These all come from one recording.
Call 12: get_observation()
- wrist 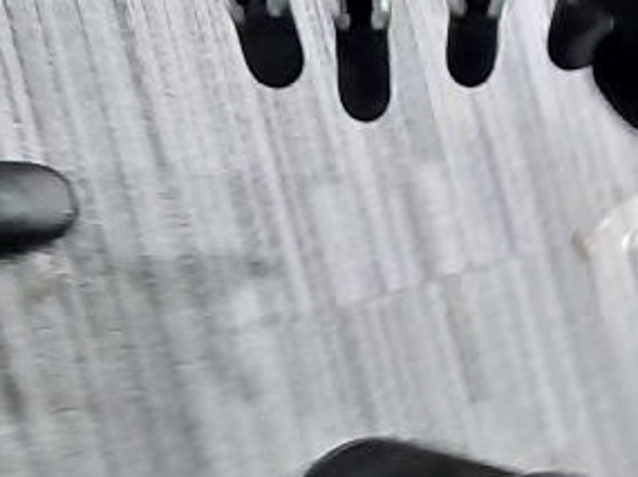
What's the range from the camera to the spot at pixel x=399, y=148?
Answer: around 59.7 centimeters
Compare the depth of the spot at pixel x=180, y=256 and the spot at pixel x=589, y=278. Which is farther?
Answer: the spot at pixel x=589, y=278
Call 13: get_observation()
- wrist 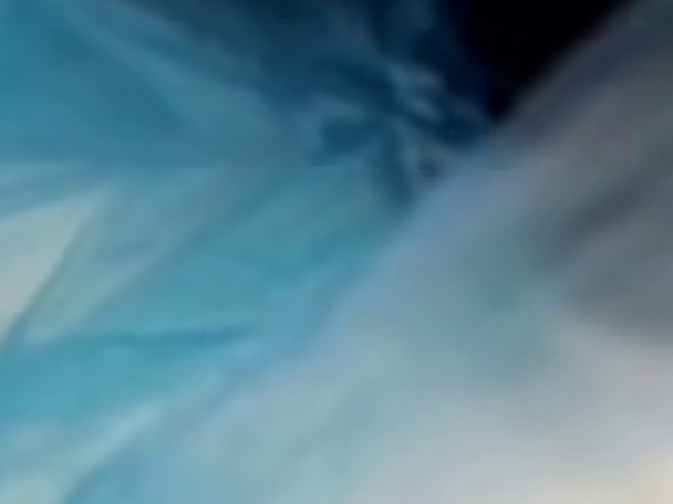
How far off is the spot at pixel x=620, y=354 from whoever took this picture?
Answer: around 11.2 centimeters
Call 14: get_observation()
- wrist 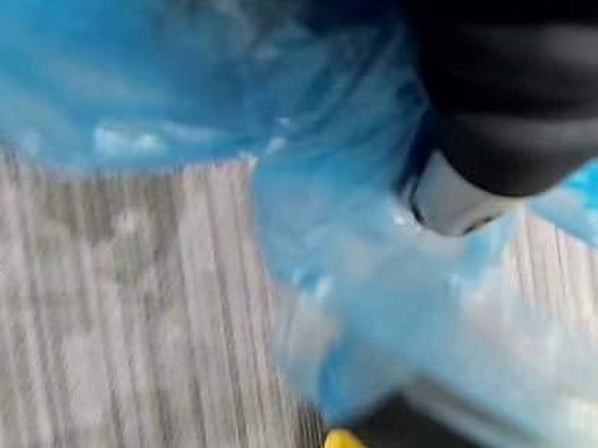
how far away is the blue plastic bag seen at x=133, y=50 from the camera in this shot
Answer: around 8.7 centimeters
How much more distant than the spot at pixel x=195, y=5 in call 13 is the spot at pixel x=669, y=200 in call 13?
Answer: around 2.6 centimeters
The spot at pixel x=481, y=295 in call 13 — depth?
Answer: around 8.1 centimeters
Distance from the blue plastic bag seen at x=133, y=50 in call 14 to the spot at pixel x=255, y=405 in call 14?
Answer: around 64.7 centimeters
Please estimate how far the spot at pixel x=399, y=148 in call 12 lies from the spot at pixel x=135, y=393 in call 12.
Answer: around 29.0 centimeters
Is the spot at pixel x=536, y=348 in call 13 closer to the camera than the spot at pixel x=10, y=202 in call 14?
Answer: yes
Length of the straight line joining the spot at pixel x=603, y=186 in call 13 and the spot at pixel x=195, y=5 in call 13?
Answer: around 5.4 centimeters
